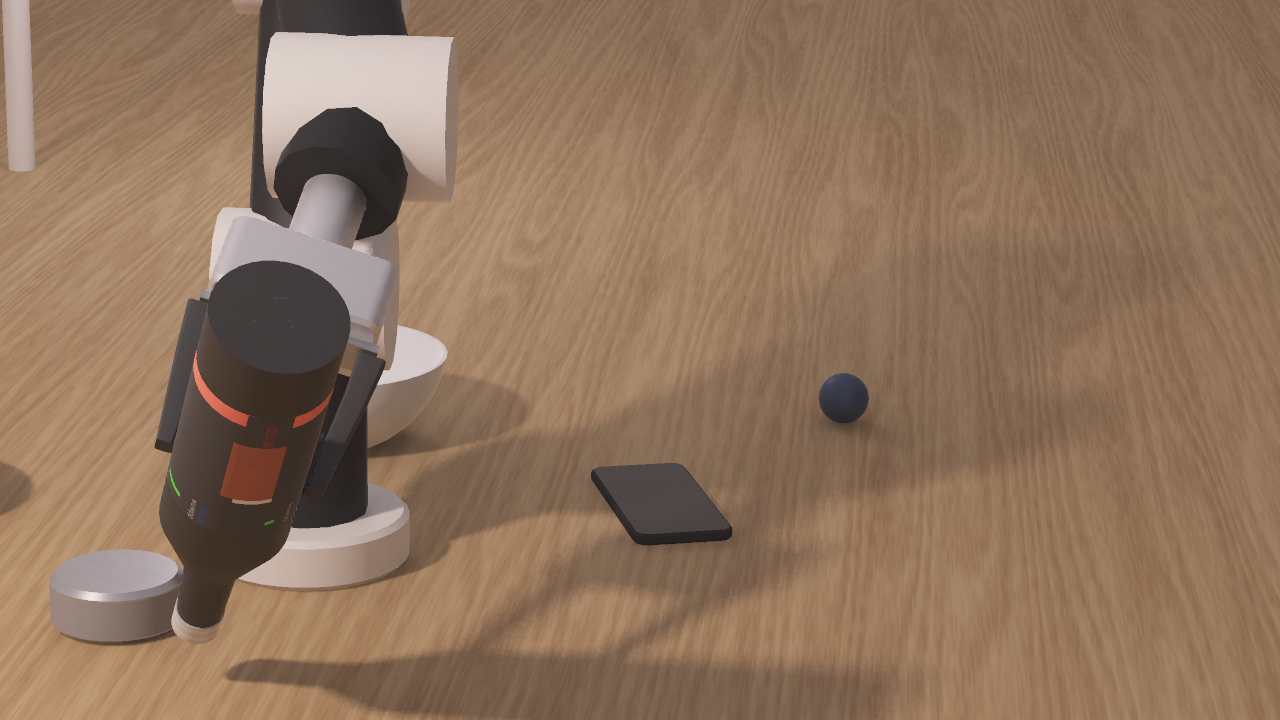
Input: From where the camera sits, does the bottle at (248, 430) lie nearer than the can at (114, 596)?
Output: yes
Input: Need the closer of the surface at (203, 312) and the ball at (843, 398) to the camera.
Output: the surface at (203, 312)
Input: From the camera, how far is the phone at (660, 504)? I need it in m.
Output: ~2.03m
